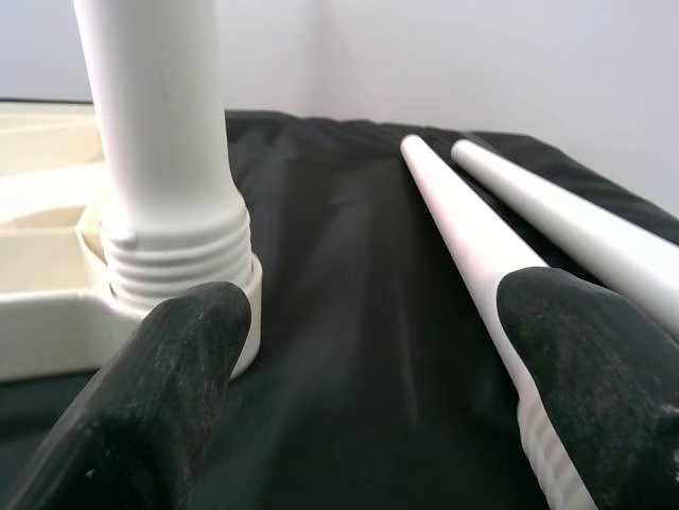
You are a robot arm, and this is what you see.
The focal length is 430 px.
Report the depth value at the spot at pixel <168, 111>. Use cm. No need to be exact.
It's about 12 cm away.

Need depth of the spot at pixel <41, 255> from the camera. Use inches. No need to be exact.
Close to 7 in.

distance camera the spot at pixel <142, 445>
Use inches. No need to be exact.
Somewhere near 2 in.

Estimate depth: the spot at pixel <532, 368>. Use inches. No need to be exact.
Roughly 3 in.

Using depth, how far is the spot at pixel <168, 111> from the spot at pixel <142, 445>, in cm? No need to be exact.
Close to 9 cm.

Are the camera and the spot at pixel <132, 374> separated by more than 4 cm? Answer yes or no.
yes

